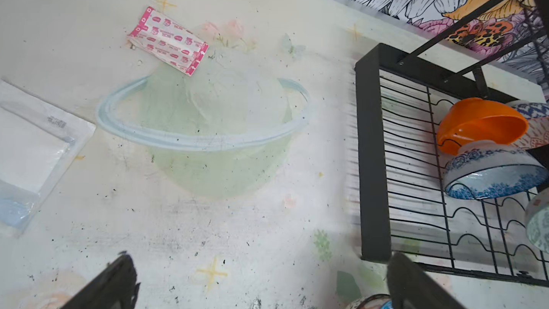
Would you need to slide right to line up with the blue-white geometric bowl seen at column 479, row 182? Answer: yes
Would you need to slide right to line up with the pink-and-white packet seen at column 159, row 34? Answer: no
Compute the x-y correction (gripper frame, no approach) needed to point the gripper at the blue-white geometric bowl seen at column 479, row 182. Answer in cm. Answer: right by 33 cm / down by 16 cm
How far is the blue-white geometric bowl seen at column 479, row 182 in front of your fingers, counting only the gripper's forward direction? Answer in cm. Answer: 25 cm
